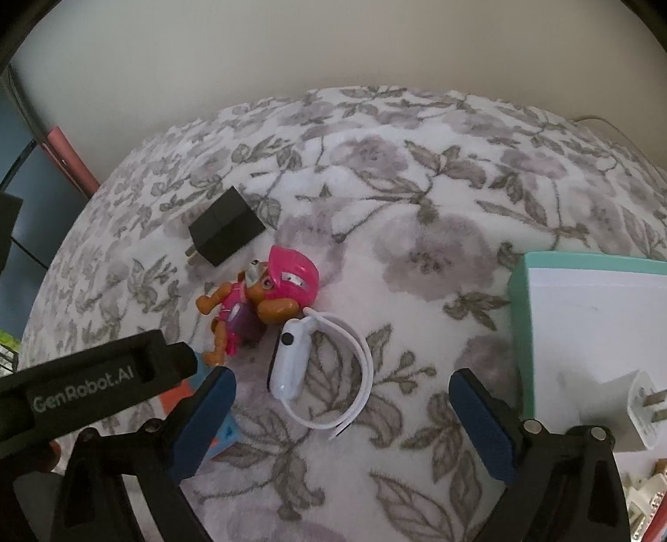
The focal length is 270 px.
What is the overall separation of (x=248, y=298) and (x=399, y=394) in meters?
0.096

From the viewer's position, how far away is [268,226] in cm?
20.5

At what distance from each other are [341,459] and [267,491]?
0.047 metres

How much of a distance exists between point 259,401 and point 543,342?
16.3 cm

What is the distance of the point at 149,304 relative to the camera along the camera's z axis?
0.198 m

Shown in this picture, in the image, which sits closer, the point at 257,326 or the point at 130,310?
the point at 257,326

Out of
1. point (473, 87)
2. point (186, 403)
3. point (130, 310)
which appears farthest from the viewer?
point (473, 87)

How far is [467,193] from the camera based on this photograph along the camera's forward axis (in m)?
0.178

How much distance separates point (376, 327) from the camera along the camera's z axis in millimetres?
143

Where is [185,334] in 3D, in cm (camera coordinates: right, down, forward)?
(-10.8, 4.4, 17.1)

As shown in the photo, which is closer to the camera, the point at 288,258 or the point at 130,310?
the point at 288,258

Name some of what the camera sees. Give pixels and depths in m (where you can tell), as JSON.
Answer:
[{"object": "floral bedspread", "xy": [423, 227], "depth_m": 0.160}, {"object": "white plug adapter", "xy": [637, 410]}]

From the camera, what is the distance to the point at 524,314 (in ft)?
0.337

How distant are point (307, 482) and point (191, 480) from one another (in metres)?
0.081

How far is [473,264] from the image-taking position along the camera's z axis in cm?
14.7

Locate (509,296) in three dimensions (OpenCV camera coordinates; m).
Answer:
(0.100, 0.013, 0.130)

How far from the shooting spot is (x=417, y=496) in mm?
91

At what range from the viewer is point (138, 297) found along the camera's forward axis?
0.207m
